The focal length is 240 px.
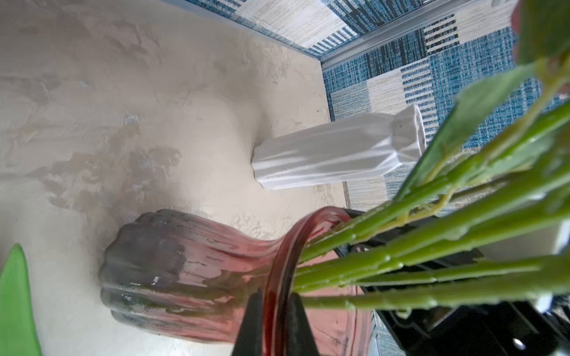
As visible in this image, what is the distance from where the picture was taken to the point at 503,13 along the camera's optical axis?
461mm

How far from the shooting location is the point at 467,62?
1.656ft

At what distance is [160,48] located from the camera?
0.279m

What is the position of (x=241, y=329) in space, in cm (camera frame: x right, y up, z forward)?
(-1.4, -4.5, 7.5)

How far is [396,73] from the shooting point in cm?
58.9

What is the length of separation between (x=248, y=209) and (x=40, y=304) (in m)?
0.233

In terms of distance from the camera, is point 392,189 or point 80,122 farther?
point 392,189

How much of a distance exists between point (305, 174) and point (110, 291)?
0.808 ft

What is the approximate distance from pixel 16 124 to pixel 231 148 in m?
0.215

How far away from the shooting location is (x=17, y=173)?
0.585 feet

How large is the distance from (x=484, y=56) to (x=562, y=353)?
1.835 ft

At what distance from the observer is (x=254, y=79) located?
406 mm

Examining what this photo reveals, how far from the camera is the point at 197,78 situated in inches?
12.46

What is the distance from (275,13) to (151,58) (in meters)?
0.252

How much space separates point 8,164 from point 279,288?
0.230 meters

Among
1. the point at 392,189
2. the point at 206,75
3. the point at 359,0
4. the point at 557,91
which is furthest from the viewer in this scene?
the point at 392,189

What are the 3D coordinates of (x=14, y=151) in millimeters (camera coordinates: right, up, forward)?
(-209, 19, 178)

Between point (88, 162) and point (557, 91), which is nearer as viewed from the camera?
point (557, 91)

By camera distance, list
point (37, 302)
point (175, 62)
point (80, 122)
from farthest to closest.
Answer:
point (175, 62) > point (80, 122) > point (37, 302)

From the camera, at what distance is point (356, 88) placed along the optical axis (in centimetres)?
65.2

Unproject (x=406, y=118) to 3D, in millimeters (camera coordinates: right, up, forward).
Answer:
(133, 61, 260)

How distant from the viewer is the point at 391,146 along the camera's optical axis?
26.3 centimetres

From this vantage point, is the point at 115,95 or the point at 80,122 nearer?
the point at 80,122
